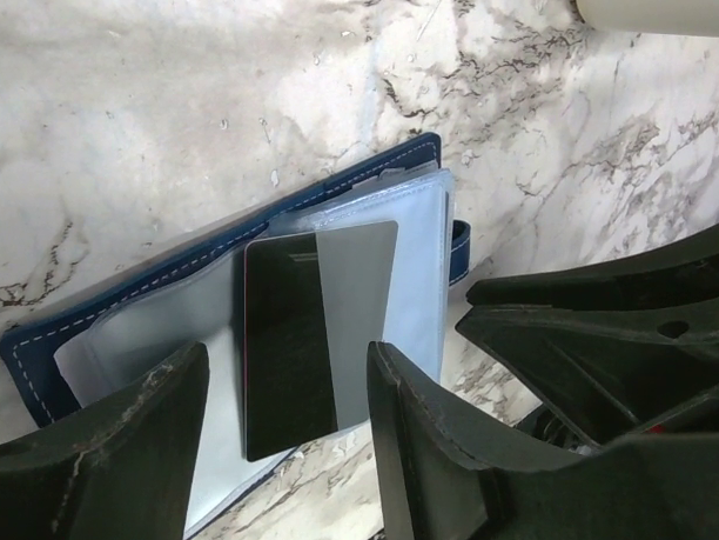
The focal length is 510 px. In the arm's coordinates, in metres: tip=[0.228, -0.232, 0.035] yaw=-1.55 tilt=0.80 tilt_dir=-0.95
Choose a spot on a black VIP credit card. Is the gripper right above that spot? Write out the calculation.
Black VIP credit card: pixel (317, 275)
Spot straight below the gripper: (261, 334)
Gap right in the image ≈ 0.018 m
Gap up in the image ≈ 0.017 m
Image right, in the arm's axes = (cos(yaw), sin(yaw)) = (cos(-1.55), sin(-1.55)) = (0.021, -1.000)
Image up, in the arm's axes = (-sin(yaw), cos(yaw)) = (1.000, 0.021)
Move = gap right · image right + gap up · image up = 0.018 · (0.021, -1.000) + 0.017 · (1.000, 0.021) = (0.017, -0.018) m
New position = tip + move = (0.228, -0.232) + (0.017, -0.018) = (0.245, -0.250) m
Distance to move = √(0.017² + (-0.018)²) = 0.025 m
Lined up (within 0.02 m)? 0.025 ≥ 0.02, so no
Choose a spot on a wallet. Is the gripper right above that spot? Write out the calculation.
Wallet: pixel (165, 302)
Spot straight below the gripper: (261, 334)
Gap right in the image ≈ -0.028 m
Gap up in the image ≈ 0.019 m
Image right, in the arm's axes = (cos(yaw), sin(yaw)) = (cos(-1.55), sin(-1.55)) = (0.021, -1.000)
Image up, in the arm's axes = (-sin(yaw), cos(yaw)) = (1.000, 0.021)
Move = gap right · image right + gap up · image up = -0.028 · (0.021, -1.000) + 0.019 · (1.000, 0.021) = (0.018, 0.028) m
New position = tip + move = (0.228, -0.232) + (0.018, 0.028) = (0.246, -0.204) m
Distance to move = √(0.018² + 0.028²) = 0.033 m
Lined up (within 0.02 m)? 0.033 ≥ 0.02, so no
